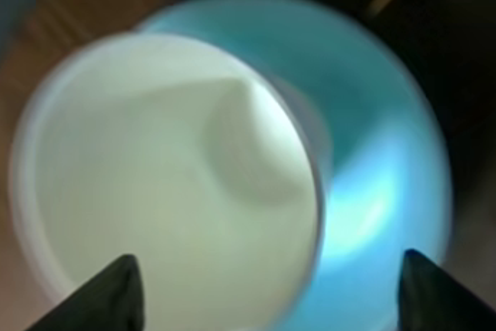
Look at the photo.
Taken left-right from the claw, the light blue bowl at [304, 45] is located 0.5 inches right.
From the wrist cam's viewpoint, getting the tool on the light blue bowl means going up.
